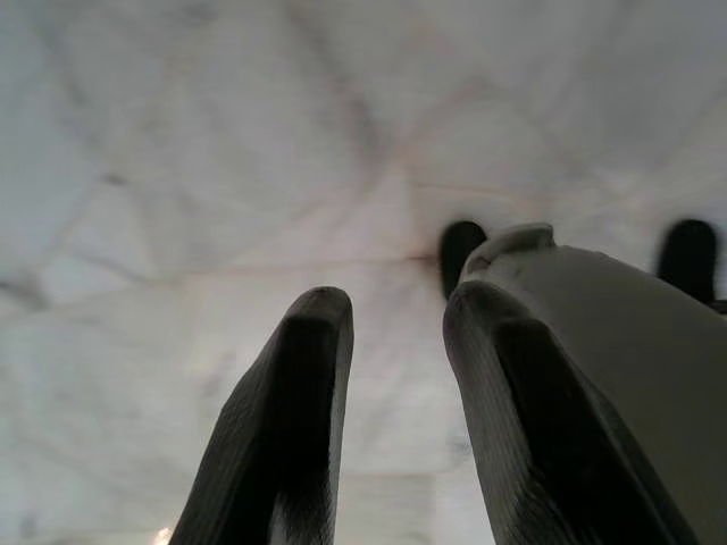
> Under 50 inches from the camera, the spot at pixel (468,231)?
yep
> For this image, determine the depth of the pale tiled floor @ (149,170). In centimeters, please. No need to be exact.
It's 80 centimeters away.
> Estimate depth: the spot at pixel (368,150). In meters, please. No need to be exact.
Roughly 0.63 meters from the viewpoint.
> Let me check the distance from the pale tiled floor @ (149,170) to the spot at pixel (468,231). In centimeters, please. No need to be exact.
approx 55 centimeters
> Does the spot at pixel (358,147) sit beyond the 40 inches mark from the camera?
nope
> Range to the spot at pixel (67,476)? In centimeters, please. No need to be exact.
I'd say 87 centimeters.
